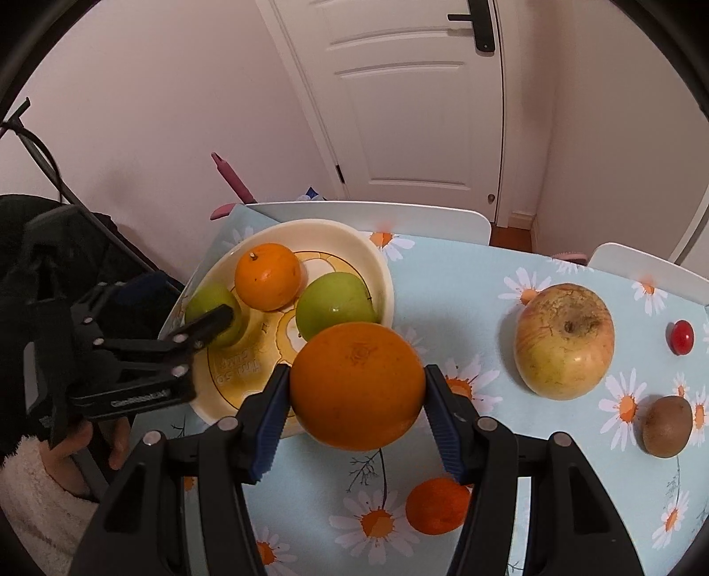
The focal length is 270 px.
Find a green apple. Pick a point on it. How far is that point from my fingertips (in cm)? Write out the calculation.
Where the fingertips would meet: at (357, 376), depth ≈ 12.9 cm
Green apple: at (338, 298), depth ≈ 16.7 cm
Forward = object depth - fingertip depth = 16.7 - 12.9 = 3.8 cm
Right of the fingertips ≈ -1.2 cm
Down from the fingertips ≈ -3.8 cm
Straight-line distance = √(forward² + right² + down²) = √(3.8² + (-1.2)² + (-3.8)²) = 5.5 cm
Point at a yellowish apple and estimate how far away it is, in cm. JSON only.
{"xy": [565, 336], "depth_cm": 11.2}
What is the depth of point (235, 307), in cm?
22.0
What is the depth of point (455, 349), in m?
0.182
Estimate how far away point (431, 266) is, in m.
0.221
